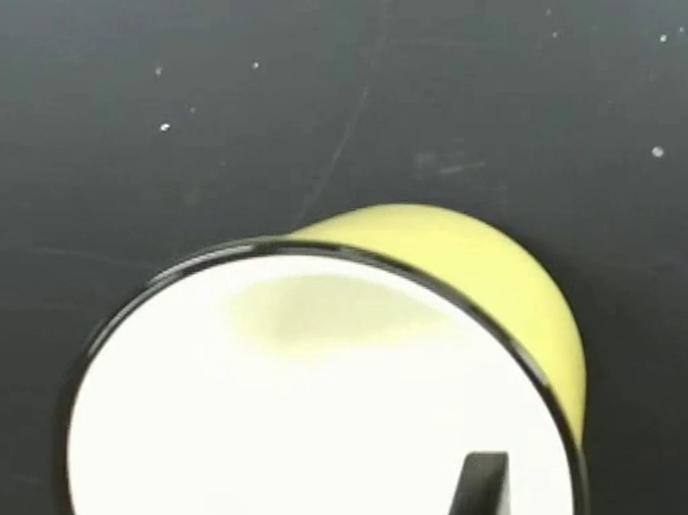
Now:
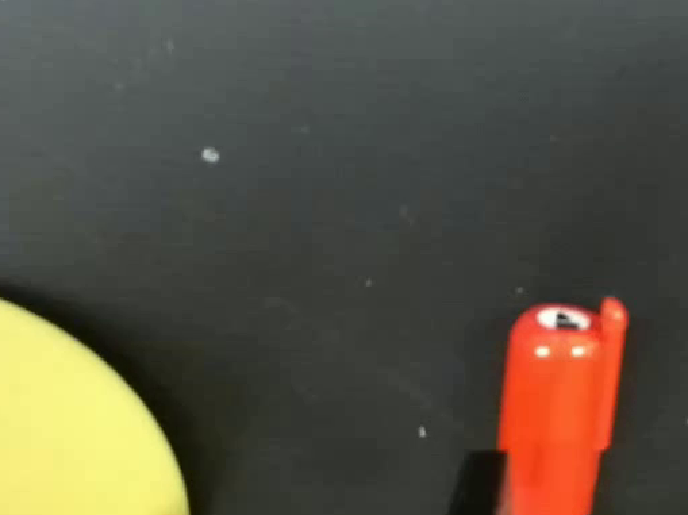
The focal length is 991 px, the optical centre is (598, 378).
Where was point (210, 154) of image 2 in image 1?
[657, 151]
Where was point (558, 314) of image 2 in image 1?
out of view
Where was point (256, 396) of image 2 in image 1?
[642, 327]
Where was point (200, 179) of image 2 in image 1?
[647, 169]
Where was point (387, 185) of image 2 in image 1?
out of view
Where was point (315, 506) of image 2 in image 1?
[663, 417]
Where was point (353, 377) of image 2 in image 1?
out of view
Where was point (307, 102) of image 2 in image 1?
out of view
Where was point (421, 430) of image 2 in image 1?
out of view
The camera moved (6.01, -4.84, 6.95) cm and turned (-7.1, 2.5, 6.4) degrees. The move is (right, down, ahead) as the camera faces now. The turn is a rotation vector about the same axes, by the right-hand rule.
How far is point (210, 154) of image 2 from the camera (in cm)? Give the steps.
Match in image 1: (657, 151)
Lens distortion: small
With the camera's turn undone = (657, 151) rotated by (7.1, -2.5, -6.4) degrees = (582, 15)
Disparity in x = 582 − 210 = 372 px
Pixels from centre = 582 − 598 = -16 px
Depth = (focal length × move right − pixels from centre × move ahead) / disparity = (991 × 6.01 − (-16) × 6.95) / 372 = (5955.91 − (-111.2)) / 372 = 6067.11 / 372 = 16.3 cm
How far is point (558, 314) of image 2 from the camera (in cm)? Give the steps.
Match in image 1: out of view, so can't triangulate
Depth ≈ 17.0 cm
